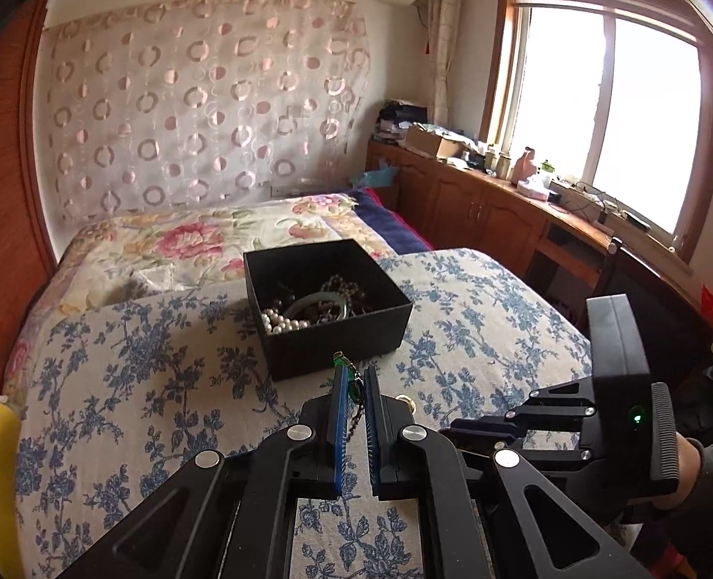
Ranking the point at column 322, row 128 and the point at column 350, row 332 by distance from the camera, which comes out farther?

point at column 322, row 128

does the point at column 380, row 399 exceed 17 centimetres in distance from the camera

No

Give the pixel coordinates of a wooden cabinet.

column 472, row 204

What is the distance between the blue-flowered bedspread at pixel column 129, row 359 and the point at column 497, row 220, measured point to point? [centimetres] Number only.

152.6

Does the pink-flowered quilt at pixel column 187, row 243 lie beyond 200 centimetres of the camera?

No

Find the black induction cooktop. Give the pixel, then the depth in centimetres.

Not visible

